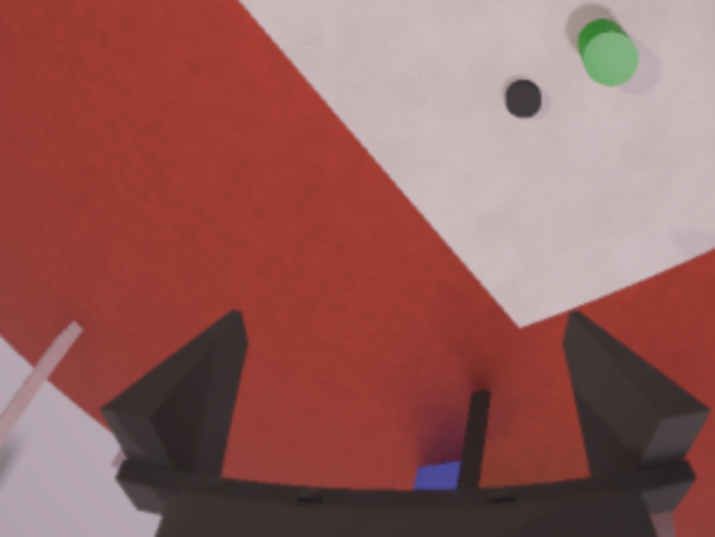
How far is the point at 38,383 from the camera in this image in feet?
7.423

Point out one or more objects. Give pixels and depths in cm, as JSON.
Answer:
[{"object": "cap", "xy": [523, 99], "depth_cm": 33.5}, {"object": "cylinder", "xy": [608, 52], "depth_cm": 26.8}]

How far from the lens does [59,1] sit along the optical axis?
3.870 ft

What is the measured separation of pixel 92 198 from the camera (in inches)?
68.23

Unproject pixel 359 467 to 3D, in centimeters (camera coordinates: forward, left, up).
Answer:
(263.9, 0.9, -112.9)

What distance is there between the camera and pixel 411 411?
2.052 m

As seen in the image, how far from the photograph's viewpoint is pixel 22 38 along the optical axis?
1318mm

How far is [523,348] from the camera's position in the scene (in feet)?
5.211

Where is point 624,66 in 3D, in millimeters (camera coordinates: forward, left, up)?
(270, -176, 130)

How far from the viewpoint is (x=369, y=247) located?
57.75 inches

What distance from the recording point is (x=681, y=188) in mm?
351
